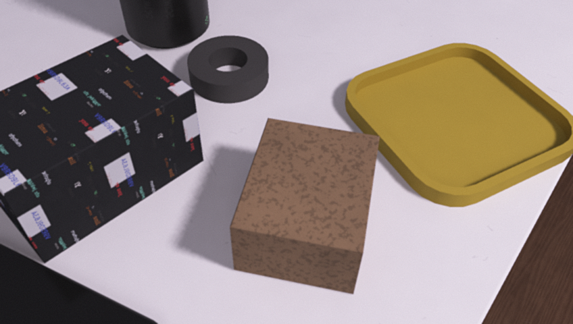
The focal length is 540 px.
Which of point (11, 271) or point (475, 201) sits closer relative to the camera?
point (11, 271)

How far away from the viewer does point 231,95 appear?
0.425m

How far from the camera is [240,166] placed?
38.7 cm

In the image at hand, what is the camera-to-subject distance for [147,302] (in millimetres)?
314

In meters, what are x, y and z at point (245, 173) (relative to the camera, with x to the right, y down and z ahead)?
(-0.029, 0.008, 0.382)

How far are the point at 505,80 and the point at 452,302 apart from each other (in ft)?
0.724

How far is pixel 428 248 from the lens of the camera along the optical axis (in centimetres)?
34.3

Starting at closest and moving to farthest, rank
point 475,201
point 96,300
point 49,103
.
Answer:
point 96,300, point 49,103, point 475,201

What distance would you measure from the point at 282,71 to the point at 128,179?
0.178 metres

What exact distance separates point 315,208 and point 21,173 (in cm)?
16.1

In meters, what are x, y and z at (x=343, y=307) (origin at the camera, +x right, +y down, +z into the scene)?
(0.034, 0.086, 0.315)

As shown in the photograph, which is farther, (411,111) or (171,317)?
(411,111)

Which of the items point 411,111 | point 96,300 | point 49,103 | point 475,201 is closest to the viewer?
point 96,300

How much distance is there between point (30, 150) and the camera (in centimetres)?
30.0

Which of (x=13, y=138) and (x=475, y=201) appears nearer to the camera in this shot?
(x=13, y=138)

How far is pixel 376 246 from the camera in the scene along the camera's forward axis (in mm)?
344

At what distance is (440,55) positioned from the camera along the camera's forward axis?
0.465 m

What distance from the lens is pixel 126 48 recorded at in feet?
1.193

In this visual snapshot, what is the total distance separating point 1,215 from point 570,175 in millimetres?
1639

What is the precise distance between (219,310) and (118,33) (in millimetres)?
297

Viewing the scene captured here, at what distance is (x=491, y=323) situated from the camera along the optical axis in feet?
4.238

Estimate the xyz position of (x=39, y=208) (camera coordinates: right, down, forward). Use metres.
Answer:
(-0.139, 0.026, 0.301)

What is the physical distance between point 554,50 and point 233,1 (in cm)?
30.6
